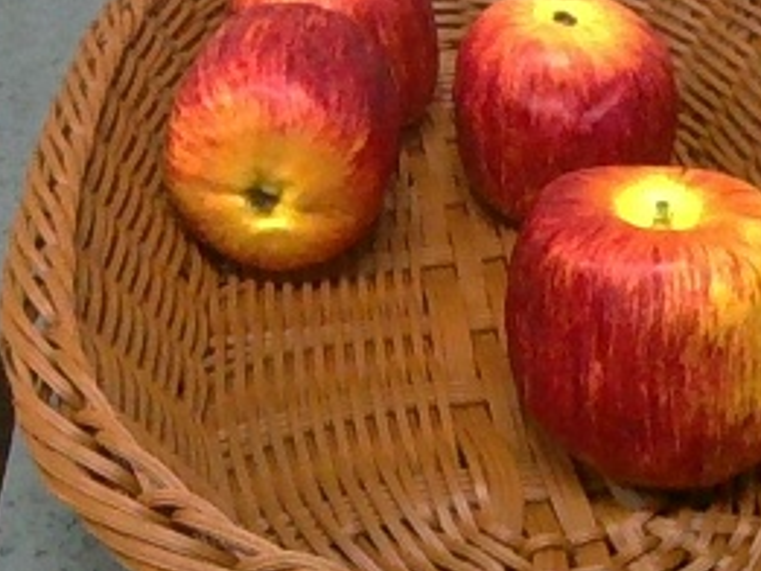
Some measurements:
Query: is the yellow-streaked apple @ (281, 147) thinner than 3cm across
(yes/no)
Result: No.
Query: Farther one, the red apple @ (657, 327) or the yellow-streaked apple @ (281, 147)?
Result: The yellow-streaked apple.
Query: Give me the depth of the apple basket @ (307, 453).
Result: About 27.7cm.
